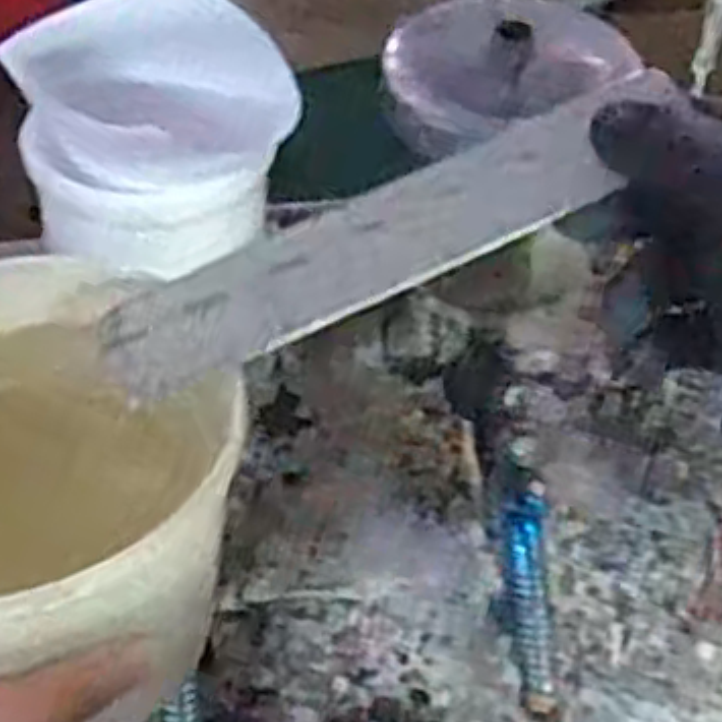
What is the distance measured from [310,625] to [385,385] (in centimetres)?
16.9

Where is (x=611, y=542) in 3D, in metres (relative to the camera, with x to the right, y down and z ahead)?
(0.143, 0.103, 0.715)

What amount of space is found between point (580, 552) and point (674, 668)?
8.2 cm

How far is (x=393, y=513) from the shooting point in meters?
0.72

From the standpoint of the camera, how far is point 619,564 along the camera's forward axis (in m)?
0.71

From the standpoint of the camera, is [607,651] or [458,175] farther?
[607,651]

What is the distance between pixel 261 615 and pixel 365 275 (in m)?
0.38

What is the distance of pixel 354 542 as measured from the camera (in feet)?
2.34

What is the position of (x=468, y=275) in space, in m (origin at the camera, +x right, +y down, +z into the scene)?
(0.067, -0.053, 0.774)

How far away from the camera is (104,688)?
1.184 feet

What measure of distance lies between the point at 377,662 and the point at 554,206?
1.248ft

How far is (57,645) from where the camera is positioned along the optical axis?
0.34 m

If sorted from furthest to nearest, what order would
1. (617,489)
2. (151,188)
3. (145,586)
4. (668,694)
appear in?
(617,489), (668,694), (151,188), (145,586)

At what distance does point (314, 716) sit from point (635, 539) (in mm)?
211

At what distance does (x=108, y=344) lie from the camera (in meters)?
0.35

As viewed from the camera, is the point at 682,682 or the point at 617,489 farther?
the point at 617,489

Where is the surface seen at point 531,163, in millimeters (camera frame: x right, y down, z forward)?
(49, -56, 356)

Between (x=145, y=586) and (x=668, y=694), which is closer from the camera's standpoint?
(x=145, y=586)

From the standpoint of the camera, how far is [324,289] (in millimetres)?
346

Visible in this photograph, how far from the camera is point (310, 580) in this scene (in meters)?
0.70

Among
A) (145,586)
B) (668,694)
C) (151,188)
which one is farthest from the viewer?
(668,694)

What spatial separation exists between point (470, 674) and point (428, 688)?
0.079 feet

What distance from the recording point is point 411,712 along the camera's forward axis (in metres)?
0.65
